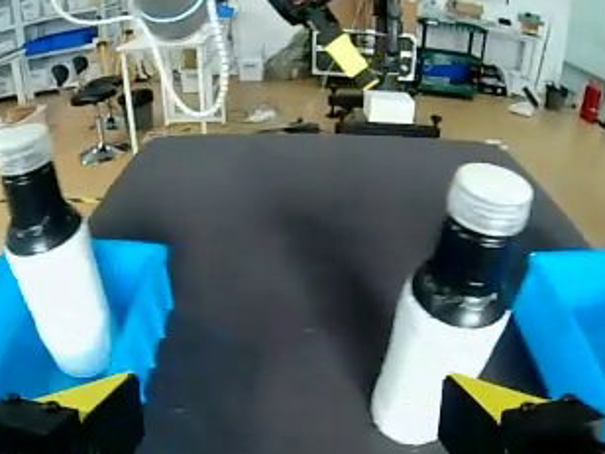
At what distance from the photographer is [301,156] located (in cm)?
66.5

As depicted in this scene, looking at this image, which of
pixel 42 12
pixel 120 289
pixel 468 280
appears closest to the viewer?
pixel 468 280

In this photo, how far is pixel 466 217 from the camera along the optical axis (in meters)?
0.181

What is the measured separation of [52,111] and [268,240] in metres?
3.886

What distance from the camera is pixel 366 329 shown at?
14.46 inches

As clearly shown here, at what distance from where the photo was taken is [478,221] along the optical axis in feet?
0.581

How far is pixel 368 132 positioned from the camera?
247.8 cm

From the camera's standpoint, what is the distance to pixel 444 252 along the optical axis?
0.199 metres

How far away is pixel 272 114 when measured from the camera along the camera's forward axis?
10.267ft

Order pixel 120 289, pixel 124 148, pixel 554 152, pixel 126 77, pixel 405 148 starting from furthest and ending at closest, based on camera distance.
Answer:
pixel 554 152 → pixel 124 148 → pixel 126 77 → pixel 405 148 → pixel 120 289

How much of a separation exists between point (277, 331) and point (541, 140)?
339.3 centimetres

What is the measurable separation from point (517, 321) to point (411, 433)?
0.598 feet

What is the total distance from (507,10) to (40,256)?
503.8 centimetres

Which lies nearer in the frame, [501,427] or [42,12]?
[501,427]

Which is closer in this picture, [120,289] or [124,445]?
[124,445]

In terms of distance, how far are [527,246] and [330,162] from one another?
32.5 centimetres

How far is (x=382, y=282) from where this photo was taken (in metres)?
0.421

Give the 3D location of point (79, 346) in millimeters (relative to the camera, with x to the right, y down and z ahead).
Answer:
(-171, 91, 277)

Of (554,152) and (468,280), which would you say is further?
(554,152)

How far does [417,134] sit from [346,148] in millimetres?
1967

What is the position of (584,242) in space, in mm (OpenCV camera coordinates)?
(392, 20, 484)

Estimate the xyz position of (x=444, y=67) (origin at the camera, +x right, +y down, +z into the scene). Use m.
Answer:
(1.440, -1.629, 3.845)

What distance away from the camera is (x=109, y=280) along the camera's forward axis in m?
0.352
